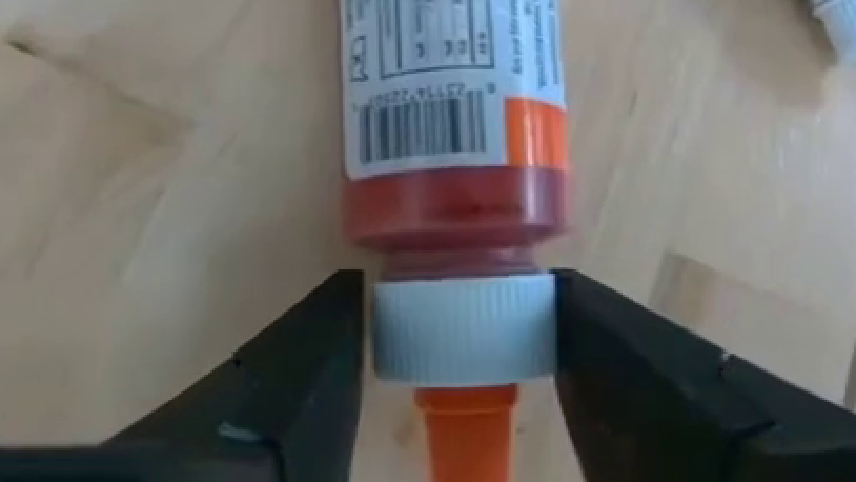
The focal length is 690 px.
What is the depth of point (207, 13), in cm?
11.9
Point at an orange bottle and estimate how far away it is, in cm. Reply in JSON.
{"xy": [453, 64], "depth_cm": 9.0}
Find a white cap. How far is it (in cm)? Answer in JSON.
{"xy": [465, 329], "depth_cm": 9.1}
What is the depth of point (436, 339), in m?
0.092
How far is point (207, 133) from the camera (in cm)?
11.6
